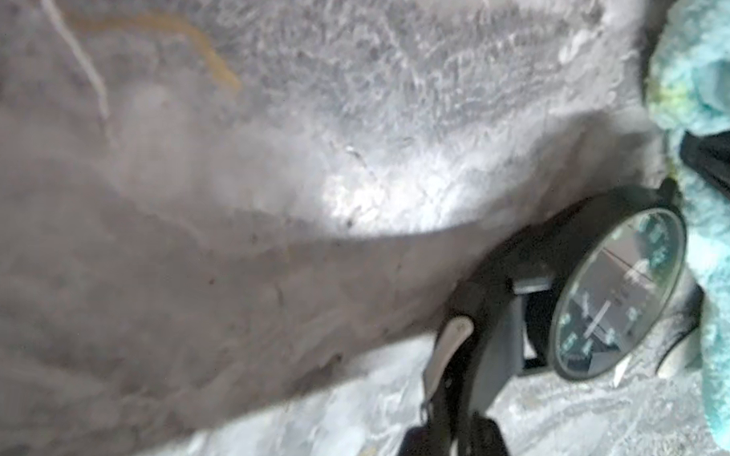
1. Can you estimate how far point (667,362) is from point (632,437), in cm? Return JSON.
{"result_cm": 2.8}
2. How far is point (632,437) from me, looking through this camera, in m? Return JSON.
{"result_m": 0.179}
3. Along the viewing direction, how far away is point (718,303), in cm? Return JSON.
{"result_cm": 12.5}
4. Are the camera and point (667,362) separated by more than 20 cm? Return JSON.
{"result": false}
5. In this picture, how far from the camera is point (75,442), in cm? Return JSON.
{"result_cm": 9.2}
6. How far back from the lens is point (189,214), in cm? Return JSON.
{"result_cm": 8.0}
